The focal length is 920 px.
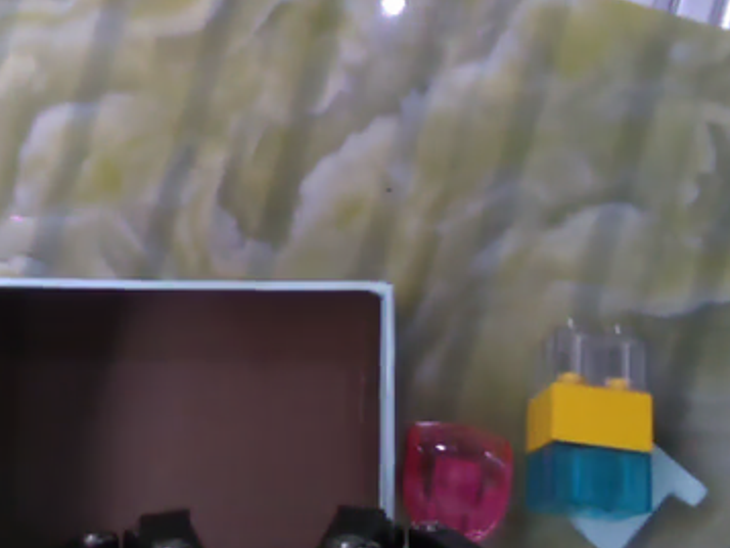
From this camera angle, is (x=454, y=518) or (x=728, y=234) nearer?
(x=454, y=518)

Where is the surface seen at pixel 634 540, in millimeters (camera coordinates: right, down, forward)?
(98, 98, 352)

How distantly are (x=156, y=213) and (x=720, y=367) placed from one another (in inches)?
8.51

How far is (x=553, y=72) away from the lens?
0.35 meters

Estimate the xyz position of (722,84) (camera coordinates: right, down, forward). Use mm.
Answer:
(132, -70, 359)

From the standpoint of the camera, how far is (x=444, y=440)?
1.105ft

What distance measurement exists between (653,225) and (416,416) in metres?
0.11

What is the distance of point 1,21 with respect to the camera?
13.19 inches

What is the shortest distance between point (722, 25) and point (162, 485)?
0.27 metres

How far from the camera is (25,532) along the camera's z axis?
32.9 centimetres

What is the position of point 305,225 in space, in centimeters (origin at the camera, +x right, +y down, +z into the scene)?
(-2.2, -1.8, 34.4)

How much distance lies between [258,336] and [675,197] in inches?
6.42

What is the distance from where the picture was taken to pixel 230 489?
13.24 inches

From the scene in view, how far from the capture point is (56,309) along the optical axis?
0.33 meters

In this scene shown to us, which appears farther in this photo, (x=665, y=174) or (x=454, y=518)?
(x=665, y=174)

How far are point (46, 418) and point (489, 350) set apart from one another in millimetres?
166

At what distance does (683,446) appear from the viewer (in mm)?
354

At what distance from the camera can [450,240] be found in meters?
0.35

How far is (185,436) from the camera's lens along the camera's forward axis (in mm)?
335

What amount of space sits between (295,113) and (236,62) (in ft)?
0.10
